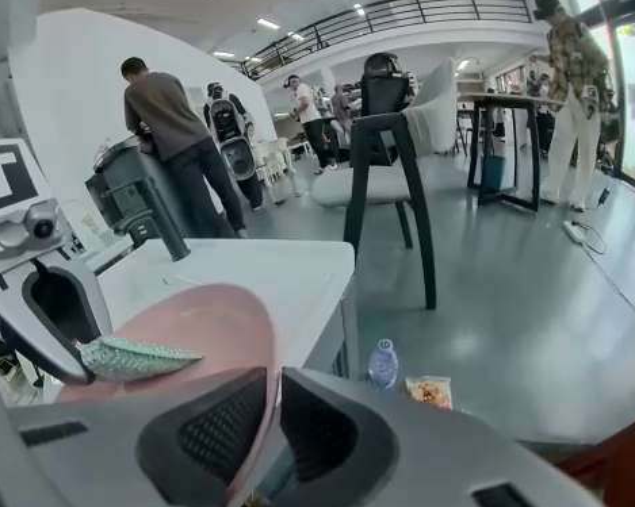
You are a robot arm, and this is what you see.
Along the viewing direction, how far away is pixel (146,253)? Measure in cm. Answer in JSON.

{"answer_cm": 46}

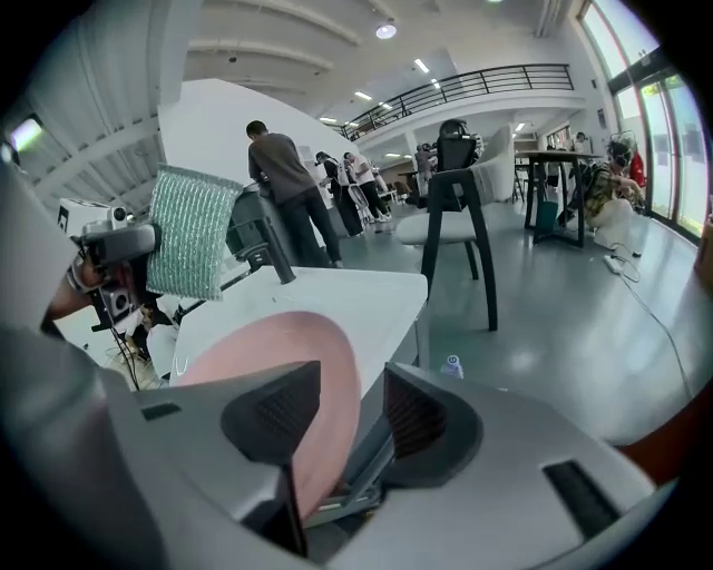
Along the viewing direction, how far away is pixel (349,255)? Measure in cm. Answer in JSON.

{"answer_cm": 203}

